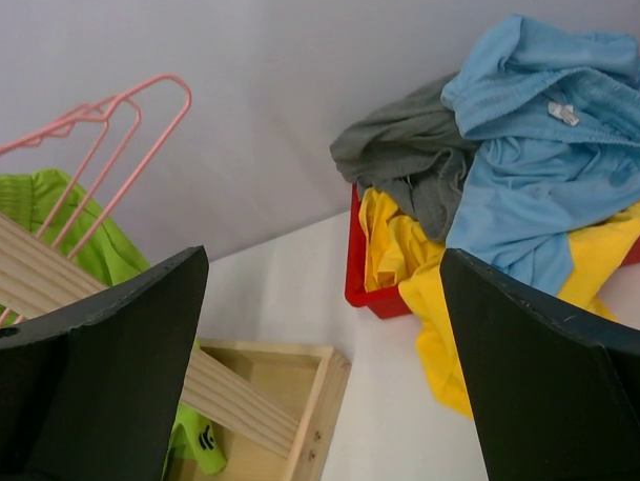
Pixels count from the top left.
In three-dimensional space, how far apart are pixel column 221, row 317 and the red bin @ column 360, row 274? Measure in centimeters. 38.7
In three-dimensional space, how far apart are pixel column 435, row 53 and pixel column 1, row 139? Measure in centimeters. 74.3
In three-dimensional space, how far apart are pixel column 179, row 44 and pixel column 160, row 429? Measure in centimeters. 59.6
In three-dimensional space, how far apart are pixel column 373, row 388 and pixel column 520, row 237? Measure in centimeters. 28.7
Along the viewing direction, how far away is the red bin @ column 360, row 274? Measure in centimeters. 59.9
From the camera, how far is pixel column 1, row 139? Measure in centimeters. 71.5
